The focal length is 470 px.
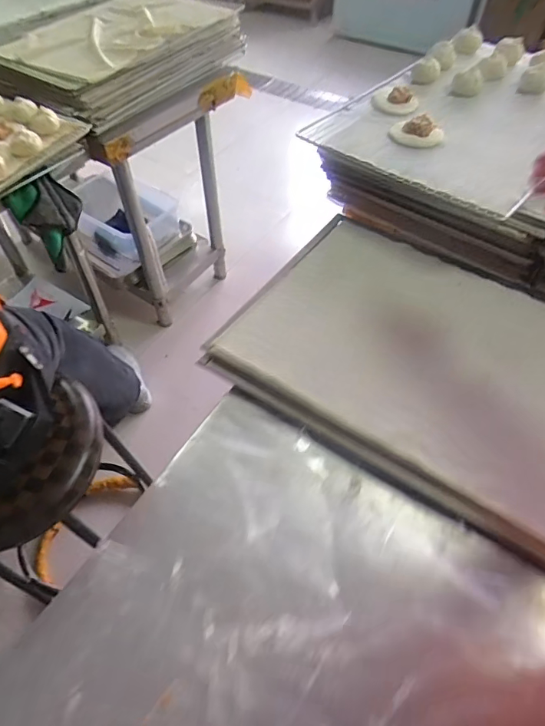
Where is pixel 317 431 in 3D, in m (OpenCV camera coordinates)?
(0.058, 0.089, 0.604)

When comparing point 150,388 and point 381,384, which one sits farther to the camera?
point 150,388

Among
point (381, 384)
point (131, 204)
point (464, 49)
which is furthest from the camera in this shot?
point (131, 204)

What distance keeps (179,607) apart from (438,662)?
264mm

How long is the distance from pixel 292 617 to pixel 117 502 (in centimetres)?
98.8

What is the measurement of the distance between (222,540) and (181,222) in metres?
1.48

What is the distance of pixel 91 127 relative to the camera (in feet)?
3.55

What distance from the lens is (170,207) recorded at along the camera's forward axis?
1.79m

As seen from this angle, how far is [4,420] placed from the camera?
2.025 ft

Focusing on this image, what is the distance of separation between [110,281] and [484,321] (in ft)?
4.27

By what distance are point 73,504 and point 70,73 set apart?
96.3cm

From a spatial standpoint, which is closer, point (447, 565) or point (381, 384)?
point (447, 565)

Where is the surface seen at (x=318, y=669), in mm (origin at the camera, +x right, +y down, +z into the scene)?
(45, 296, 450)

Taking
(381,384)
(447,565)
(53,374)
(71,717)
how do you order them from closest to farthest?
(71,717) → (447,565) → (381,384) → (53,374)

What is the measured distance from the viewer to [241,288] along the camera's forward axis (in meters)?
1.92

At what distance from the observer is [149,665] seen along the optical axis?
454 millimetres

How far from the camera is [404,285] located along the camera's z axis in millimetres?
758

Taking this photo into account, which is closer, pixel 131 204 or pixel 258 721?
pixel 258 721

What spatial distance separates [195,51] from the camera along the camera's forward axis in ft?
4.26

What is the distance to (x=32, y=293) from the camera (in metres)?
1.65

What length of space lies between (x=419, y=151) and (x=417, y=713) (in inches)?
32.01

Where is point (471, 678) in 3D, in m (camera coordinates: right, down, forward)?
(0.191, 0.302, 0.447)

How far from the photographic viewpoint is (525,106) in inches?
38.49
